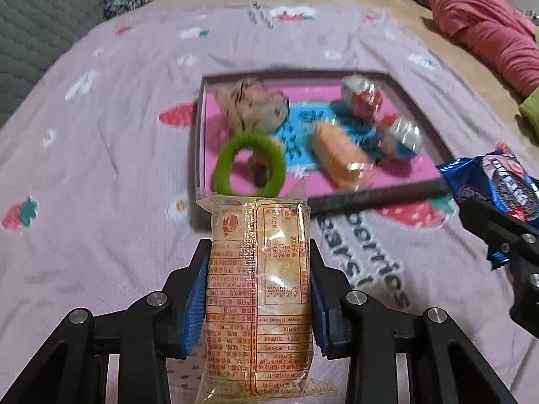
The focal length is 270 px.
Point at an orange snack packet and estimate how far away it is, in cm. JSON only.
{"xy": [340, 154], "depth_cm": 27.5}
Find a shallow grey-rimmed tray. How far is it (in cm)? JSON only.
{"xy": [198, 148], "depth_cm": 28.4}
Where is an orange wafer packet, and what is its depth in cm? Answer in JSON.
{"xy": [259, 306], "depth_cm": 8.8}
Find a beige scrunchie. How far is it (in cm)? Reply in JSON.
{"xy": [255, 104], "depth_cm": 31.4}
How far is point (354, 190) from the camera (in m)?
0.247
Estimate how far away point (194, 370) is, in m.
0.158
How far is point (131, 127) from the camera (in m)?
0.341
